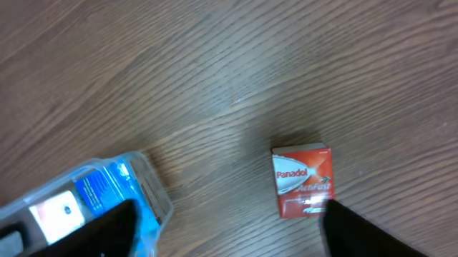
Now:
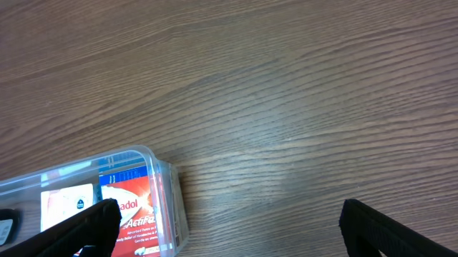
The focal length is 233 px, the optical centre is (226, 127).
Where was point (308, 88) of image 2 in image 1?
[247, 42]
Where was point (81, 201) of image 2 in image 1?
[67, 208]
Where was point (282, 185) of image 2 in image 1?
[241, 145]
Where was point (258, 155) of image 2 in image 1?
[214, 122]
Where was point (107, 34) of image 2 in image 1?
[14, 27]
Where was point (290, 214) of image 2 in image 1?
[254, 168]
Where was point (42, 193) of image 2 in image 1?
[31, 209]
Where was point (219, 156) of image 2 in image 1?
[178, 133]
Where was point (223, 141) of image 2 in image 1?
[178, 117]
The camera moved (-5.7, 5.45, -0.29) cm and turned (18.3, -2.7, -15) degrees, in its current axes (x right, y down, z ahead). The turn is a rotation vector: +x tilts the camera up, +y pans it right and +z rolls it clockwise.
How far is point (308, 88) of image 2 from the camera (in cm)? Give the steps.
Match in image 1: (247, 42)
Lens distortion: small
With the camera's turn undone = (247, 42) rotated by (-18.3, 2.7, 15) degrees = (267, 128)
Disparity in x = 267 - 308 = -41 px
Pixels from centre = 267 - 226 = 41 px
Depth = (focal length * move right - pixels from centre * move ahead) / disparity = (233 * (-5.7) - 41 * (-0.29)) / (-41) = (-1328.1 - (-11.89)) / (-41) = -1316.21 / (-41) = 32.1 cm
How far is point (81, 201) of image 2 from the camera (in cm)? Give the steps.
Match in image 1: (67, 208)
Lens distortion: small
With the camera's turn undone = (67, 208) rotated by (-18.3, 2.7, 15) degrees = (34, 247)
Disparity in x = 34 - 81 = -47 px
Pixels from centre = 34 - 226 = -192 px
Depth = (focal length * move right - pixels from centre * move ahead) / disparity = (233 * (-5.7) - (-192) * (-0.29)) / (-47) = (-1328.1 - 55.68) / (-47) = -1383.78 / (-47) = 29.4 cm
